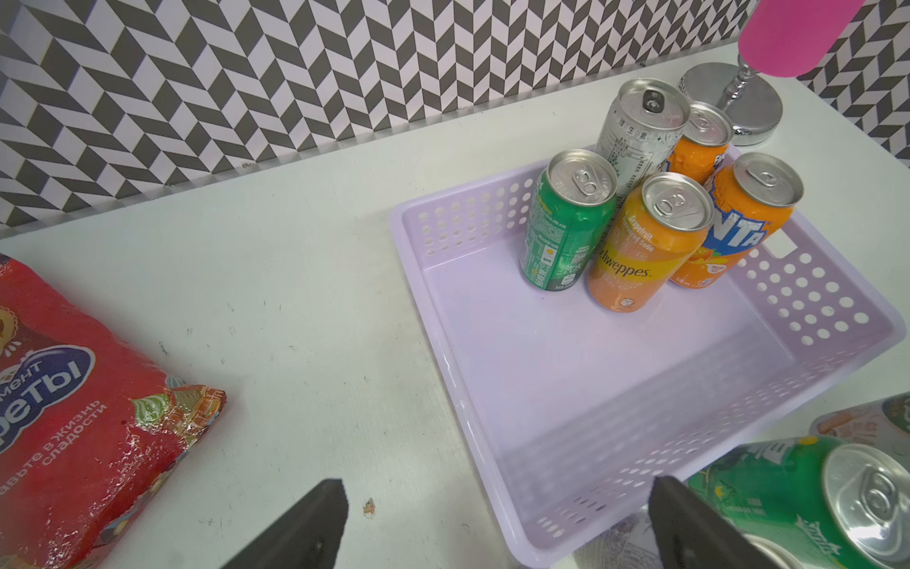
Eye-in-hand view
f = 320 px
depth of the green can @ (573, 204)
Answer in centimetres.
23.9 cm
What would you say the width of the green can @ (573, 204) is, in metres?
0.060 m
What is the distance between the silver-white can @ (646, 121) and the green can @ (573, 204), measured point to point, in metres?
0.074 m
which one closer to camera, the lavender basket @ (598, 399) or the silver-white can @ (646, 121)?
the silver-white can
